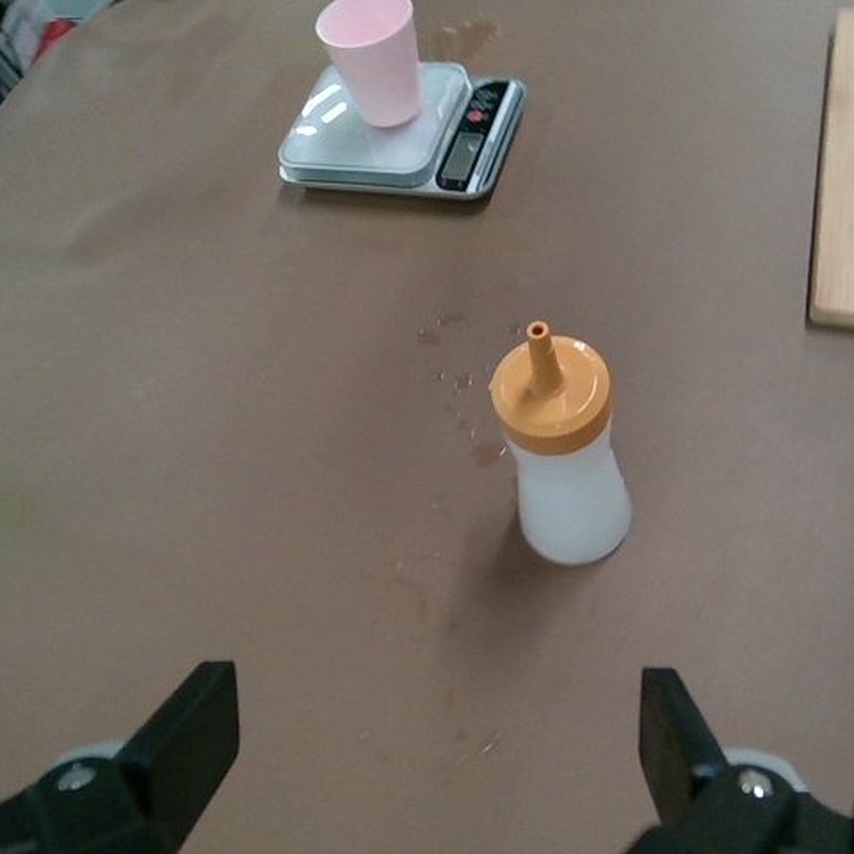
Is the bottle left or right of the gripper, and by how much, in cm?
3.9 centimetres right
Along the gripper's forward direction, how far do the fingertips have left to the bottle, in cm?
about 14.5 centimetres
Tell me the up/down offset of the bottle relative to the end effector's line of sight in the wrist image. [cm]
6.1 centimetres up
